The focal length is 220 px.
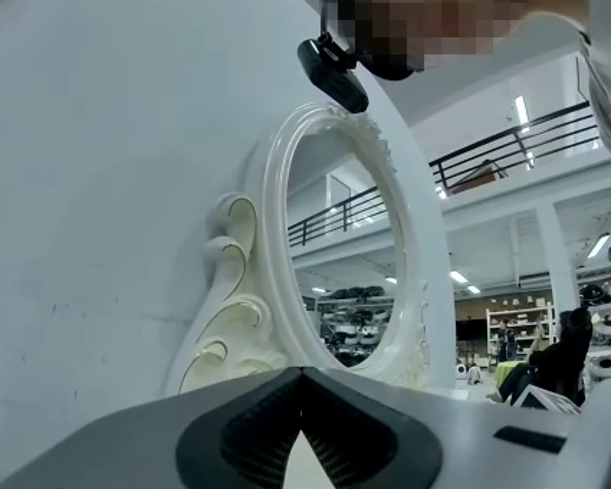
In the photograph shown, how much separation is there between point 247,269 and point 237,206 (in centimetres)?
8.2

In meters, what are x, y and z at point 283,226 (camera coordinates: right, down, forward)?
(-0.029, -0.024, 0.289)

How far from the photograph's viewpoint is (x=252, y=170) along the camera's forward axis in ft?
1.013

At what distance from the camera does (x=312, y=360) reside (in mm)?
290

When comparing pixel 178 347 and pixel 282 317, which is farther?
pixel 282 317

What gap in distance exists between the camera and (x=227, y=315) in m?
0.231

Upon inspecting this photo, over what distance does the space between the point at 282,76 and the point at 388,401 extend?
610 mm

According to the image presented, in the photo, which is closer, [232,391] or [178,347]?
[232,391]

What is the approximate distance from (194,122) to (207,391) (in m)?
0.351

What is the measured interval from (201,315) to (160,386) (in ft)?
0.304

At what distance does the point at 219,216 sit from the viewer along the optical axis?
26.1 cm

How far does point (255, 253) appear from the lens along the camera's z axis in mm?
271

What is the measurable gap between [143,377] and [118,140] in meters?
0.288

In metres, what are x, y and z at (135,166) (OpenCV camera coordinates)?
(-0.209, -0.101, 0.221)

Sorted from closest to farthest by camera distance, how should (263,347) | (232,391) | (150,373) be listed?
(232,391) < (150,373) < (263,347)

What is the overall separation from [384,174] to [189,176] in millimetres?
569

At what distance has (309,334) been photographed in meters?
0.299

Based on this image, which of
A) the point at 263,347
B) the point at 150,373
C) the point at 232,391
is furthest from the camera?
the point at 263,347

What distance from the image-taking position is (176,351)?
200 mm

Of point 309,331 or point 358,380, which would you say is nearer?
point 358,380

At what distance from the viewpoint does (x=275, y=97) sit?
0.410m

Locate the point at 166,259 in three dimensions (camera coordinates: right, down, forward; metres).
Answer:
(-0.161, 0.016, 0.223)

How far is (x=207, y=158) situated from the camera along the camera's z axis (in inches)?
11.28
